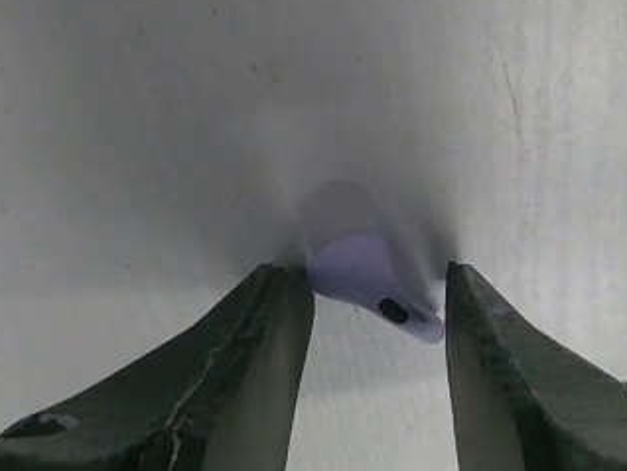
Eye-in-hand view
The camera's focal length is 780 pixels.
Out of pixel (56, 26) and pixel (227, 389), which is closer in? Pixel (227, 389).
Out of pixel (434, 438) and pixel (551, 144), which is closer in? Pixel (551, 144).
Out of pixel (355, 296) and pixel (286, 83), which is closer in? Pixel (286, 83).
